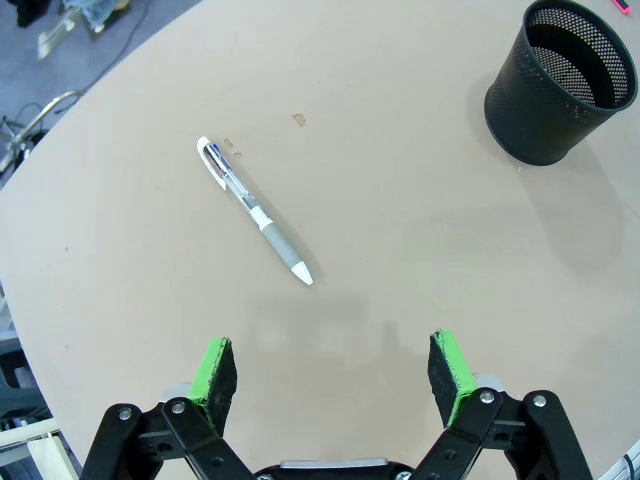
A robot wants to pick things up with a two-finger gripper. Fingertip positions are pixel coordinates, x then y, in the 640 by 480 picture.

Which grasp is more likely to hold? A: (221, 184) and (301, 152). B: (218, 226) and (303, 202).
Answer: B

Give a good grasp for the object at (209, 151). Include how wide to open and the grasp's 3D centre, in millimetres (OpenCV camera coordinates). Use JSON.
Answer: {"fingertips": [[235, 218], [268, 191]], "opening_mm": 31, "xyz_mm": [-49, -29, 259]}

